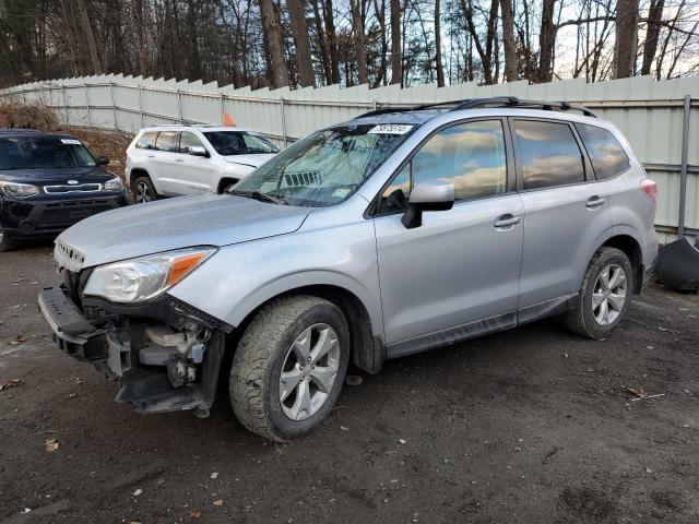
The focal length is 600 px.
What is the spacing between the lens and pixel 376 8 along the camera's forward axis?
31969 mm

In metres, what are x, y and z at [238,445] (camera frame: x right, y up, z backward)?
(-0.62, -1.02, -3.34)

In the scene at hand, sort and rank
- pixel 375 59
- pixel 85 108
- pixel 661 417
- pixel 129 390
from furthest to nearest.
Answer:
pixel 375 59 > pixel 85 108 > pixel 661 417 > pixel 129 390

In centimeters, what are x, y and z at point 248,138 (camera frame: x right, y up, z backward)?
(-182, 223, -1083)

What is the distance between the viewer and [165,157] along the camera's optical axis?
36.4 feet

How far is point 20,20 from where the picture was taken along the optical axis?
127 feet

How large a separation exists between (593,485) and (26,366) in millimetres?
3906

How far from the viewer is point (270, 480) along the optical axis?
3.02m

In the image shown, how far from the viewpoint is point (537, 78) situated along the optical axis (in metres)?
25.0

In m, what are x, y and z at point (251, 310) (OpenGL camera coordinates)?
(-0.49, -0.25, -3.04)

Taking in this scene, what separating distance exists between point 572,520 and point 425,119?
247 centimetres

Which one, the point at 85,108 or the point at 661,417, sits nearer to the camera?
the point at 661,417

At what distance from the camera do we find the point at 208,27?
35812 millimetres

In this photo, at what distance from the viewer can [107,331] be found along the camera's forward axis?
2957 mm

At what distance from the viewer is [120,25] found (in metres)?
36.5

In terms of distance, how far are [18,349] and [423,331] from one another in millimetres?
3272

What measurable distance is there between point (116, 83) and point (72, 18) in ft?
56.2

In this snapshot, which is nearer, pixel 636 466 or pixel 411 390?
pixel 636 466

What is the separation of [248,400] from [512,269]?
206cm

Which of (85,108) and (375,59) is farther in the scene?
(375,59)

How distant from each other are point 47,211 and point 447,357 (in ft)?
19.4

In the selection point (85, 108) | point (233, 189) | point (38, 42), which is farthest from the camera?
point (38, 42)

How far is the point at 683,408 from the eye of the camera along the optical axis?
3.79m
